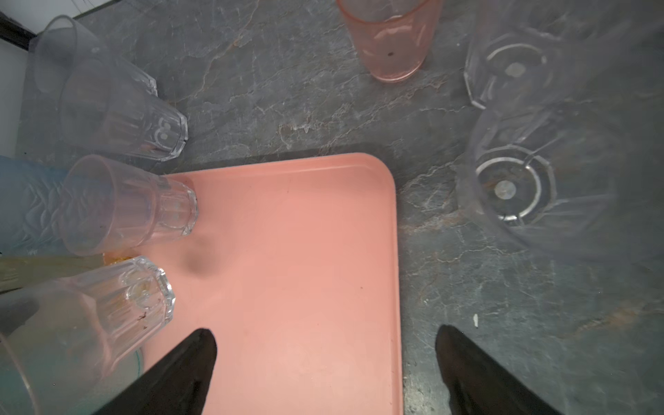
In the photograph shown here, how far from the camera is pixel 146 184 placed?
0.222 m

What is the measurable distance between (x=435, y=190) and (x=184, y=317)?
0.991ft

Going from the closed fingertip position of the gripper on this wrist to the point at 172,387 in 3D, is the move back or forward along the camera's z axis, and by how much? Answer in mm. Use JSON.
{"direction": "back", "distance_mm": 25}

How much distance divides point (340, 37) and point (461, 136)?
0.500 ft

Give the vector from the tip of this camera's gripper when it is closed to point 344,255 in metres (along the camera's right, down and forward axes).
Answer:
(0.019, -0.007, 0.121)

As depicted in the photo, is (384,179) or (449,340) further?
(384,179)

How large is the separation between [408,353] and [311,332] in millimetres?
87

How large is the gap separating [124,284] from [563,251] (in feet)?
1.129

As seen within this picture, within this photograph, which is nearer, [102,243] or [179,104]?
[102,243]

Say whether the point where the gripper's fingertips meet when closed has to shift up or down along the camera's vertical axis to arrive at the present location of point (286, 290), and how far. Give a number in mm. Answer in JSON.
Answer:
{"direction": "down", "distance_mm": 29}

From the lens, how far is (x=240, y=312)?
24.8 cm

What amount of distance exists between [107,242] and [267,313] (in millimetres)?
151

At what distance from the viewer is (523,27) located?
7.29 inches

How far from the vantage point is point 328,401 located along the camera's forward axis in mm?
210

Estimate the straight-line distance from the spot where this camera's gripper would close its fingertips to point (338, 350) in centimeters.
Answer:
13.7

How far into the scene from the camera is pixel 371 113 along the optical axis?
0.724 feet

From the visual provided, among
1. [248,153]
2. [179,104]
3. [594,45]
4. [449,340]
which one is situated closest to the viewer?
[449,340]

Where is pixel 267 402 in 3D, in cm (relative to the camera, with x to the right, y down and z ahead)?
(-5.6, 18.3, 23.0)

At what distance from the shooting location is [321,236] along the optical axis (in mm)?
224

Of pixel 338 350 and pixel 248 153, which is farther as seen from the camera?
pixel 248 153

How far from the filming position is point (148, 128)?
25.3cm

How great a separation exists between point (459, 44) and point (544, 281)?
19.0 cm

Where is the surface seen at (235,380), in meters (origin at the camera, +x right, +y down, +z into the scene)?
(-0.093, 0.172, 0.244)

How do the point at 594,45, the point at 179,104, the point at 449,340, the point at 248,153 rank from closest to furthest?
1. the point at 449,340
2. the point at 594,45
3. the point at 248,153
4. the point at 179,104

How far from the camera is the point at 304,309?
0.737 ft

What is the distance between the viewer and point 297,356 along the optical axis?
22.3 cm

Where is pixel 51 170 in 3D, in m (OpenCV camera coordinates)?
(-0.269, -0.032, 0.228)
